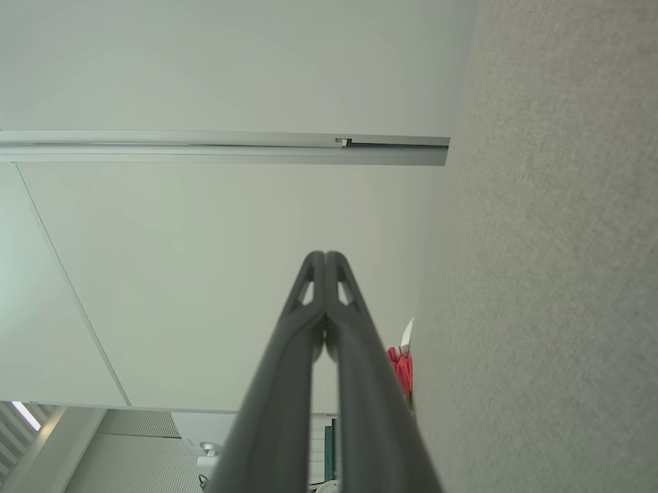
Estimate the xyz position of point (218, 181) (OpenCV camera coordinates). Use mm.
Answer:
(-252, -149, 767)

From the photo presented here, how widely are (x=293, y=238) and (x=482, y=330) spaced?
0.61 m

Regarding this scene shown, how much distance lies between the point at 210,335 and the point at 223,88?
73.9cm

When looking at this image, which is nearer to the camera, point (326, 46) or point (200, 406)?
point (326, 46)

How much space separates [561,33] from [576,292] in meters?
0.15

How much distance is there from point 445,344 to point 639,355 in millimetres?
247

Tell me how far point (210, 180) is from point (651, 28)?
755mm

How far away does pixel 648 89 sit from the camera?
0.14 meters

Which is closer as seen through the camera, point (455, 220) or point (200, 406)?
point (455, 220)

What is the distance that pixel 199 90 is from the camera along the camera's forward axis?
65.5 centimetres

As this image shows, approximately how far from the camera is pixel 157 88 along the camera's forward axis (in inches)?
25.74

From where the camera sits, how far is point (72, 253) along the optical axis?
2.897ft

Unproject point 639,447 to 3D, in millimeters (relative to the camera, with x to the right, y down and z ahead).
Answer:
(145, 94, 148)

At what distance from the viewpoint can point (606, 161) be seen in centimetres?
16.3

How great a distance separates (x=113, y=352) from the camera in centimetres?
111.3

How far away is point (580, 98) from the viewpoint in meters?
0.18

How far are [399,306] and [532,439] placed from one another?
0.76 metres

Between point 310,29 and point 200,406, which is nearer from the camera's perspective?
point 310,29

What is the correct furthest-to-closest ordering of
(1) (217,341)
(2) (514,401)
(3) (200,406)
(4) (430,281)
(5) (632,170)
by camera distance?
1. (3) (200,406)
2. (1) (217,341)
3. (4) (430,281)
4. (2) (514,401)
5. (5) (632,170)

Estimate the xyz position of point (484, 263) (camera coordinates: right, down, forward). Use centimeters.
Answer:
(13.5, 1.4, 29.1)

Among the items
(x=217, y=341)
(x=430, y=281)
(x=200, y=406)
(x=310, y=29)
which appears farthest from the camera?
(x=200, y=406)

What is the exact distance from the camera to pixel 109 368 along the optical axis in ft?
3.78

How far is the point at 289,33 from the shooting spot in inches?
23.36
